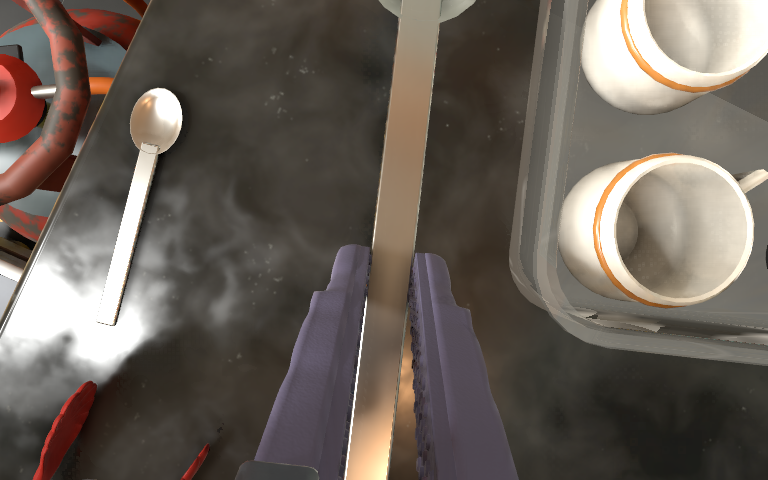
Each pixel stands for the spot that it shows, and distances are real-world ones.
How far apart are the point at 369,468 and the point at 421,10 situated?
6.66 inches

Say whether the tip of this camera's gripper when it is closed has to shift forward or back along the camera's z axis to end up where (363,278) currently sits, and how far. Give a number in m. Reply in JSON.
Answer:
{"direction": "back", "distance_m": 0.028}

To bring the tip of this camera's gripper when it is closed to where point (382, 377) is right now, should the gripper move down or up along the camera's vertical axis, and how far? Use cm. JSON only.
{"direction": "down", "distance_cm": 3.8}

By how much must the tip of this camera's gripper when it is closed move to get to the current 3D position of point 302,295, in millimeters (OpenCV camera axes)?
(-46, 19, 81)

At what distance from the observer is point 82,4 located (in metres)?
0.99

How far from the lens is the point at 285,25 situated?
246 millimetres

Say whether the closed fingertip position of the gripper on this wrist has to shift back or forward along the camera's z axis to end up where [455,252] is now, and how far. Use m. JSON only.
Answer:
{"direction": "forward", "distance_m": 0.085}

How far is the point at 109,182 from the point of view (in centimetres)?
24.2

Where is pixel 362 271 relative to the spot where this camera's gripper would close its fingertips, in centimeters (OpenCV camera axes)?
(-0.9, -0.1, -2.3)

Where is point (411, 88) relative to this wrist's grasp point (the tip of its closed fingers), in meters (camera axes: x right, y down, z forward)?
(0.008, -0.068, 0.005)

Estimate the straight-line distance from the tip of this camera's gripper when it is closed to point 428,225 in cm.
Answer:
8.9

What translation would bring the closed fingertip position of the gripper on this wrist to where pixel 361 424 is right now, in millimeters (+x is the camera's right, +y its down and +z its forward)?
(-10, 54, -6)

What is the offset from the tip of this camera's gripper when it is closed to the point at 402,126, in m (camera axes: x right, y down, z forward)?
(0.005, -0.053, 0.003)

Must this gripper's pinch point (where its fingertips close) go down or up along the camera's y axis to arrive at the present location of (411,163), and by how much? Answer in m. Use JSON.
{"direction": "up", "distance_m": 0.039}

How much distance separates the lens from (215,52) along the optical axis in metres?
0.24

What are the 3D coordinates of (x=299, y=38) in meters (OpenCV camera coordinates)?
(-0.045, -0.108, 0.246)

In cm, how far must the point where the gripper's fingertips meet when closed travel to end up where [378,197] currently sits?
2.7

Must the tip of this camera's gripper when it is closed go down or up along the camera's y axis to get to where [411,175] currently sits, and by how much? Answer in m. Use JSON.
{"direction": "up", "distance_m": 0.035}
